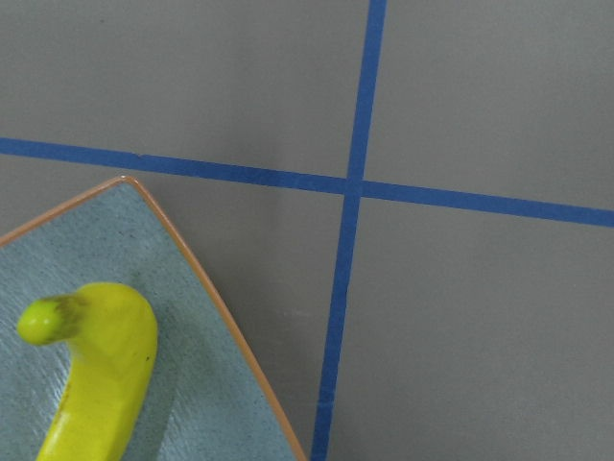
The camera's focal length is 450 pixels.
- Any idea how far the point at x=106, y=210 is from the point at x=118, y=342 (millimetres)? Reply in plain English.
- Straight-line distance, the point at x=106, y=210 to the point at x=118, y=342: 64 millimetres.
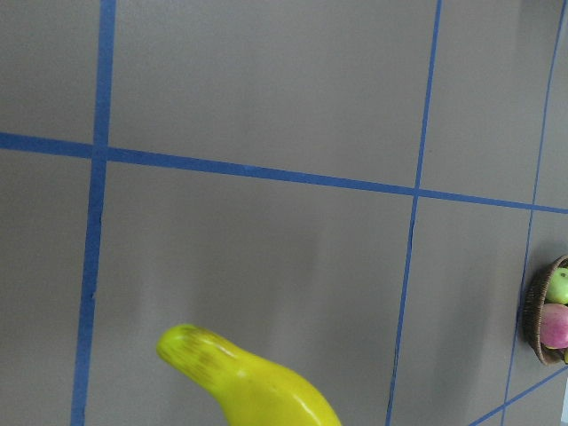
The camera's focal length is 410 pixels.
- Any idea how far the point at x=247, y=152 is from the point at x=259, y=383 (millimetres)? Reply in plain English.
- Straight-line distance, the point at x=247, y=152 to the point at x=259, y=383: 199 millimetres.
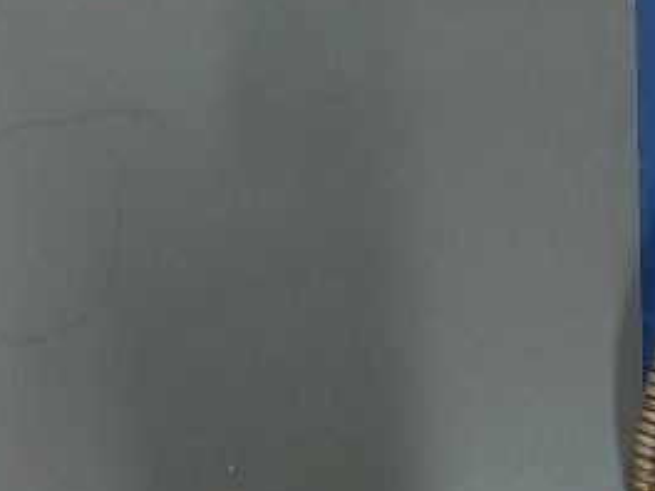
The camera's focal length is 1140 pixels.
- Any idea how far the point at x=338, y=489 is from the point at x=269, y=321 (millimetres)? Reply in plain English.
- Straight-line distance, the point at x=338, y=489 to the point at x=269, y=321: 57 millimetres.
